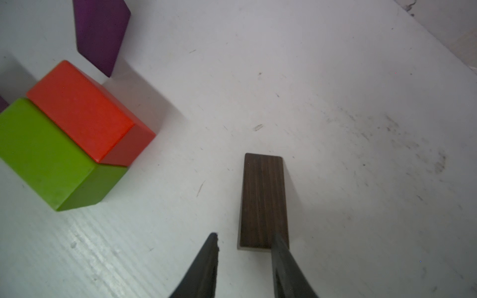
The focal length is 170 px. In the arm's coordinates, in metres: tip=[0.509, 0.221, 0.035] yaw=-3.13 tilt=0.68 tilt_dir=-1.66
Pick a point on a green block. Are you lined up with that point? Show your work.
Green block: at (72, 181)
Spot straight below the gripper: (238, 231)
Error right in the picture ≈ -0.093 m
Error up in the picture ≈ 0.032 m
Picture right, in the arm's axes = (cos(yaw), sin(yaw)) = (cos(-3.13), sin(-3.13)) = (-1.000, -0.012)
Picture up, in the arm's axes = (-sin(yaw), cos(yaw)) = (0.012, -1.000)
Move = error right · picture right + error up · picture up = -0.093 · (-1.000, -0.012) + 0.032 · (0.012, -1.000) = (0.093, -0.031) m
New position = tip + move = (0.509, 0.221) + (0.093, -0.031) = (0.602, 0.190) m
Distance to move = √(0.093² + (-0.031)²) = 0.098 m
Lined up (within 0.02 m)? 0.098 ≥ 0.02, so no
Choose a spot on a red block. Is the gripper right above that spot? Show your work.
Red block: at (77, 102)
Spot straight below the gripper: (238, 231)
Error right in the picture ≈ -0.097 m
Error up in the picture ≈ 0.074 m
Picture right, in the arm's axes = (cos(yaw), sin(yaw)) = (cos(-3.13), sin(-3.13)) = (-1.000, -0.012)
Picture up, in the arm's axes = (-sin(yaw), cos(yaw)) = (0.012, -1.000)
Move = error right · picture right + error up · picture up = -0.097 · (-1.000, -0.012) + 0.074 · (0.012, -1.000) = (0.098, -0.073) m
New position = tip + move = (0.509, 0.221) + (0.098, -0.073) = (0.607, 0.148) m
Distance to move = √(0.098² + (-0.073)²) = 0.122 m
Lined up (within 0.02 m)? 0.122 ≥ 0.02, so no
